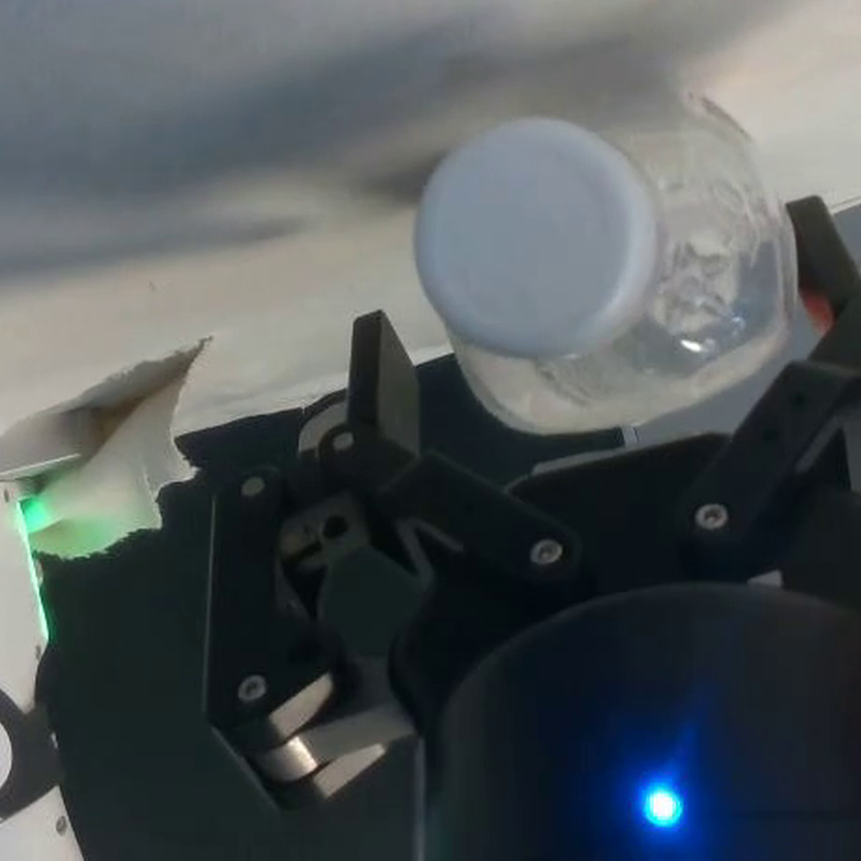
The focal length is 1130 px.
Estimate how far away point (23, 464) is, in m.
0.494
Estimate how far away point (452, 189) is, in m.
0.149
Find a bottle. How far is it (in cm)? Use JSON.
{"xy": [607, 273], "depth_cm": 14.4}
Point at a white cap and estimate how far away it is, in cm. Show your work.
Pixel: (536, 234)
Edge pixels: (417, 239), (656, 239)
Size in the image = 656 - 417 = 239 px
Real size ≈ 3.1 cm
Depth = focal length × real size / size in the image = 1130 × 3.1 / 239 = 14.7 cm
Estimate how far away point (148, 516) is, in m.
0.538
